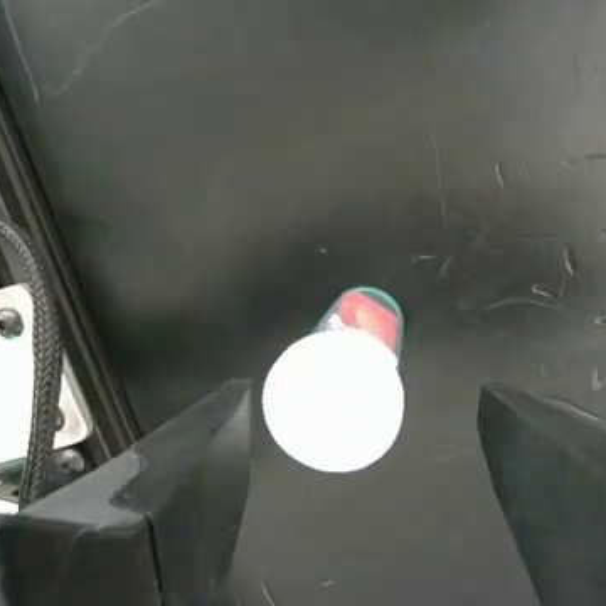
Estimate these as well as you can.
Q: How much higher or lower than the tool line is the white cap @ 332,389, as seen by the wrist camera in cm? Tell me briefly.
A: The white cap @ 332,389 is 0.3 centimetres up.
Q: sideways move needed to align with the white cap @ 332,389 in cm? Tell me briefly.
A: 0.8 centimetres left or so.
